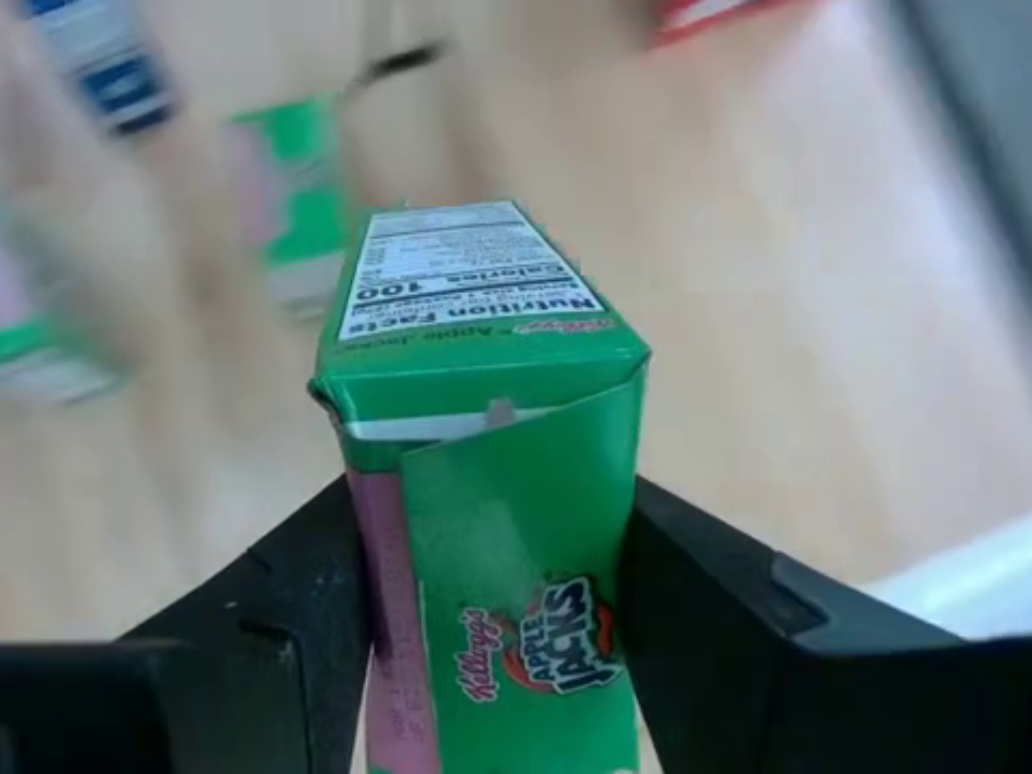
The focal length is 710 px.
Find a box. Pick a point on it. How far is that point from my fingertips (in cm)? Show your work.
Where the fingertips would meet: pixel (512, 496), depth ≈ 10.9 cm
Box: pixel (478, 379), depth ≈ 7.7 cm
Forward = object depth − fingertip depth = 7.7 − 10.9 = -3.2 cm
Right of the fingertips ≈ -0.7 cm
Down from the fingertips ≈ -1.8 cm
Total distance = √(forward² + right² + down²) = √((-3.2)² + (-0.7)² + (-1.8)²) = 3.7 cm
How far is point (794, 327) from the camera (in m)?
0.294
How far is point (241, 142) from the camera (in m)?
0.303
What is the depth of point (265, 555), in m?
0.074
